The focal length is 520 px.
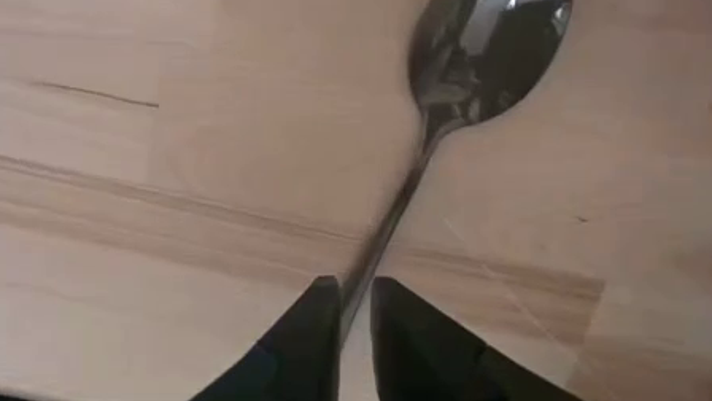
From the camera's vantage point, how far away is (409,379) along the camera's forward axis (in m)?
0.071

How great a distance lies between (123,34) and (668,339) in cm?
19.8

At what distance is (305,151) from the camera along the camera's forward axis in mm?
159

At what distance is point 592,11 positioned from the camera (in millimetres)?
148

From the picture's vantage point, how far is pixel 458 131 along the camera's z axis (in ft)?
0.515

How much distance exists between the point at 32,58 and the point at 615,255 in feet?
0.628

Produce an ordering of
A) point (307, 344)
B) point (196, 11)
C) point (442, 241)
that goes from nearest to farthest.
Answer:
point (307, 344)
point (196, 11)
point (442, 241)

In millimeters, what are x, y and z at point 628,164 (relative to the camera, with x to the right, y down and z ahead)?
(80, -11, 160)

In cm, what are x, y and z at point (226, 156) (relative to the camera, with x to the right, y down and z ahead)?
(-4.1, -1.4, 16.0)

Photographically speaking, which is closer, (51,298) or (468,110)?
(468,110)

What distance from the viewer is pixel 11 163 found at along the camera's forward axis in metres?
0.160

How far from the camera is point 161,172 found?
161mm

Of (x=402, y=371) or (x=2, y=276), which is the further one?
(x=2, y=276)

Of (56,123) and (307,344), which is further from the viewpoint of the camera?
(56,123)

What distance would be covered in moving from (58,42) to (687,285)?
0.210 metres

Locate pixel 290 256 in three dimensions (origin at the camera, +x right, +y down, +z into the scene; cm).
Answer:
(-2.2, 1.9, 16.9)

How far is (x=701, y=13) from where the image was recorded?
14.8cm

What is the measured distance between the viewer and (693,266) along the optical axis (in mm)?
169

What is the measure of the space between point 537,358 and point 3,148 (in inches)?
7.52

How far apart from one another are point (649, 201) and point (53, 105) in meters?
0.186

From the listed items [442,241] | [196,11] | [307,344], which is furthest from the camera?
[442,241]

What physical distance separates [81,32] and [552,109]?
0.141 meters

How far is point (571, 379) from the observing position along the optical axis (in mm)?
182
